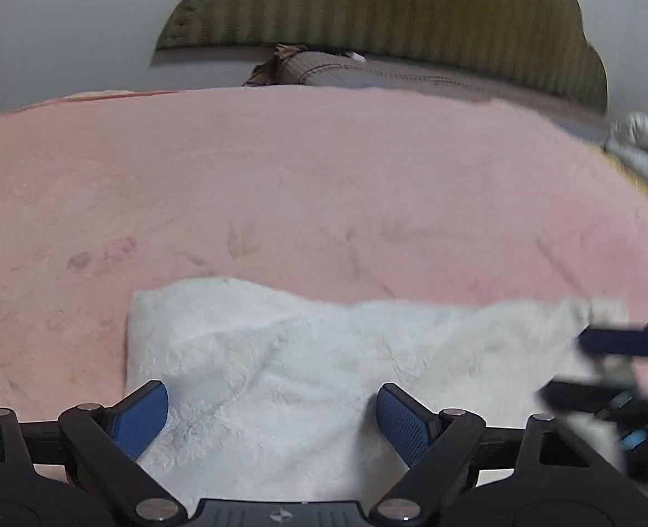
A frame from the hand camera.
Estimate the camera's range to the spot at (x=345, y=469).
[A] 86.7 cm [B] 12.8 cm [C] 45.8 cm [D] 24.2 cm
B
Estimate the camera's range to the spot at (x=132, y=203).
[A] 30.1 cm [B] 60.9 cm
A
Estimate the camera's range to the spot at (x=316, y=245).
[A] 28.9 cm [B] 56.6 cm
A
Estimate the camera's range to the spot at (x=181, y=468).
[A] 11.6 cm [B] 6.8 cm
A
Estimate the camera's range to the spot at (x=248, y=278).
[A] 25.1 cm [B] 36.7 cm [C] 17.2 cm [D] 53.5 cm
A
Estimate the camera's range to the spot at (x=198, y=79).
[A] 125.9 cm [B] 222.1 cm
A
